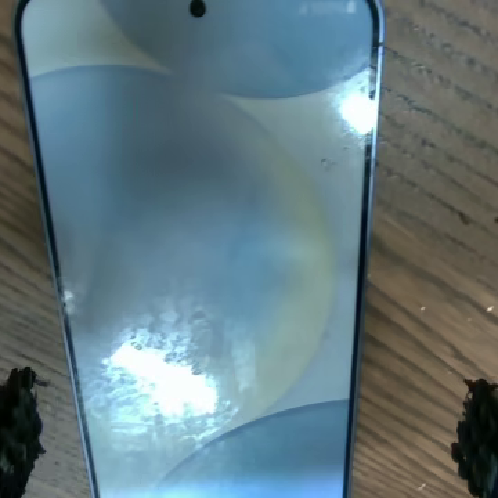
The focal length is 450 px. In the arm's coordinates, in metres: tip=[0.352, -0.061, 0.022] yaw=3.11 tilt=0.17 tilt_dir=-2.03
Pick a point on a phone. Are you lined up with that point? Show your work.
Phone: at (201, 98)
Going straight down, the gripper lands at: (246, 356)
Error right in the picture ≈ -0.010 m
Error up in the picture ≈ 0.062 m
Picture right, in the arm's axes = (cos(yaw), sin(yaw)) = (cos(3.11), sin(3.11)) = (-1.000, 0.032)
Picture up, in the arm's axes = (-sin(yaw), cos(yaw)) = (-0.032, -1.000)
Move = error right * picture right + error up * picture up = -0.010 * (-1.000, 0.032) + 0.062 * (-0.032, -1.000) = (0.008, -0.062) m
Goal = tip + move = (0.352, -0.061) + (0.008, -0.062) = (0.360, -0.123) m
Distance to move = sqrt(0.008^2 + (-0.062)^2) = 0.063 m
Lined up (within 0.02 m)? 0.063 >= 0.02, so no
